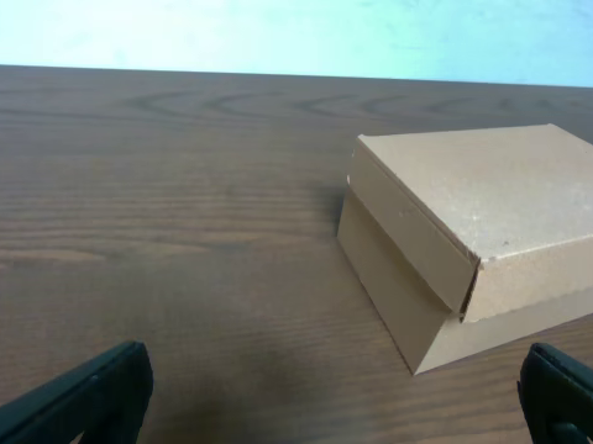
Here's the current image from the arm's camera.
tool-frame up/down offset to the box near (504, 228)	2.1 centimeters down
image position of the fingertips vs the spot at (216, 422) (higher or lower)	higher
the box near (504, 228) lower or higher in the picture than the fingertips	higher
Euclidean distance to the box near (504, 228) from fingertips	14.5 centimeters
